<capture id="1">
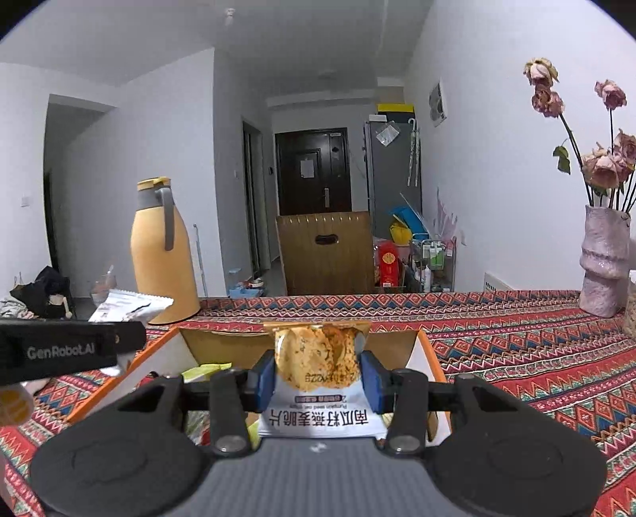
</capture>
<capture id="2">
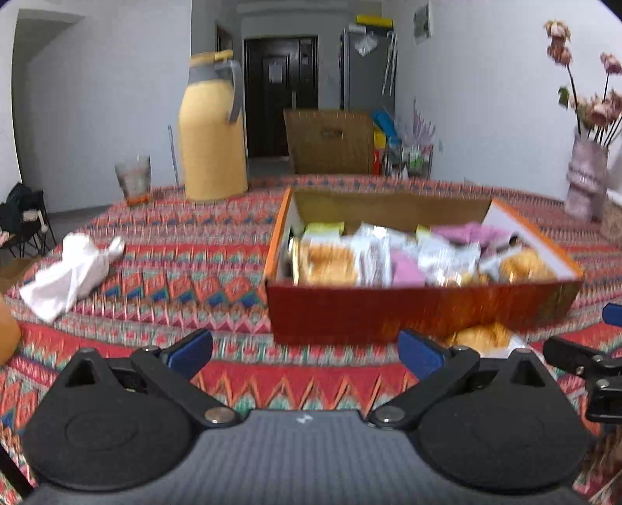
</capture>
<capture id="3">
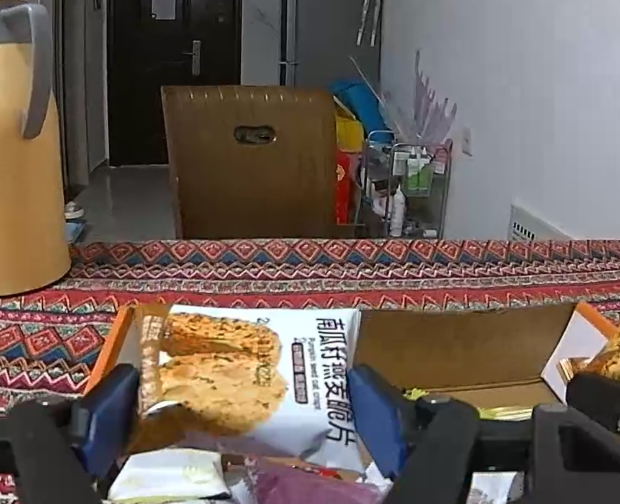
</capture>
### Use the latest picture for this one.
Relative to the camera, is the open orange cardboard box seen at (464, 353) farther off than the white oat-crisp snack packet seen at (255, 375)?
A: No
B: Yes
B

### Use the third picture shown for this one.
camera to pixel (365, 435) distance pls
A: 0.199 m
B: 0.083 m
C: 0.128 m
C

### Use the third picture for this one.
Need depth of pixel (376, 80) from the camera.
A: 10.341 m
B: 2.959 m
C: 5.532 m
B

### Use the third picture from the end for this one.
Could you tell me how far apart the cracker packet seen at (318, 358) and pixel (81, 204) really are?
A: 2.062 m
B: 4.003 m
B

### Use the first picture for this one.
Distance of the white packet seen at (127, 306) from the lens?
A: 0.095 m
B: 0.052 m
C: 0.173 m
C

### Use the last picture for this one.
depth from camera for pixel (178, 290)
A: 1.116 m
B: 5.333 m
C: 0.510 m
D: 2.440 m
C

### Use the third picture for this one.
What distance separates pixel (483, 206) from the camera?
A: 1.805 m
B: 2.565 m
A

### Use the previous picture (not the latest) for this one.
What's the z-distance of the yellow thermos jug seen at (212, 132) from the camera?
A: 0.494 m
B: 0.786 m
A

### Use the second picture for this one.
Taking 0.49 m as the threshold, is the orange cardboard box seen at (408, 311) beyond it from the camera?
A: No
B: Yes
A

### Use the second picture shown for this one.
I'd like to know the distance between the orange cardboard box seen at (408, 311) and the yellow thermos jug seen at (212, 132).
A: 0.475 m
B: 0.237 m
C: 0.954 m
A

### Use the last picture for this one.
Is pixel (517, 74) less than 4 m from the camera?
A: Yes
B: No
A

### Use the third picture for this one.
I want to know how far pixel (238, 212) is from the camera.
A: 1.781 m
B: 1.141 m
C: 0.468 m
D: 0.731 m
B

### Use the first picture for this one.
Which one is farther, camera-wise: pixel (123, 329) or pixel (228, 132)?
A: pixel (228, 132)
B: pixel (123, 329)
A

